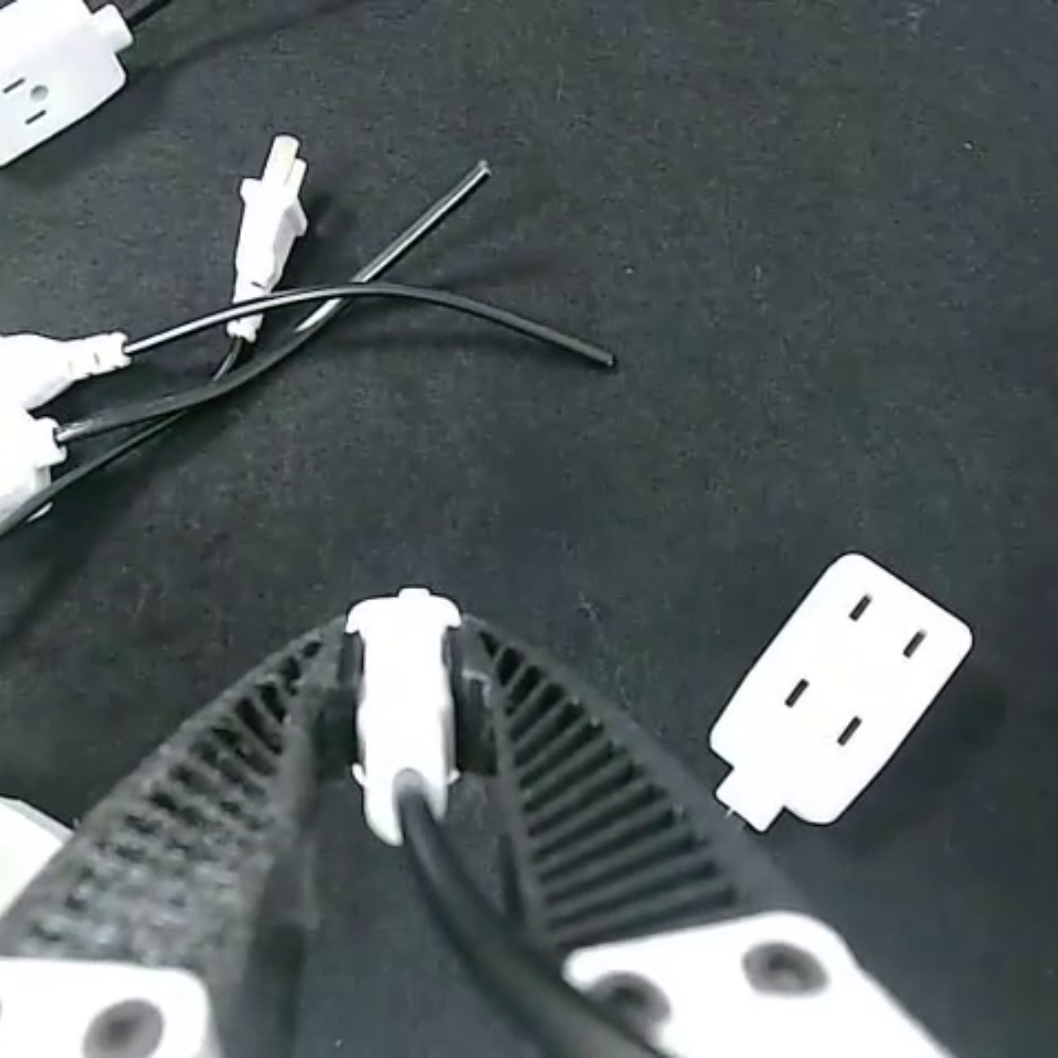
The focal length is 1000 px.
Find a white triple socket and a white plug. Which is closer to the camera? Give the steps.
White triple socket: pixel (843, 688), depth ≈ 19.2 cm
White plug: pixel (408, 724), depth ≈ 12.0 cm
Compare the depths: 12.0 < 19.2
Answer: white plug
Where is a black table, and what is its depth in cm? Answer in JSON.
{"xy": [915, 267], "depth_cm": 24.7}
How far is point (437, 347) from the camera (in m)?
0.258
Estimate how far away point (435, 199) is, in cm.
27.6
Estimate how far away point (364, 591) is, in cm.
23.6
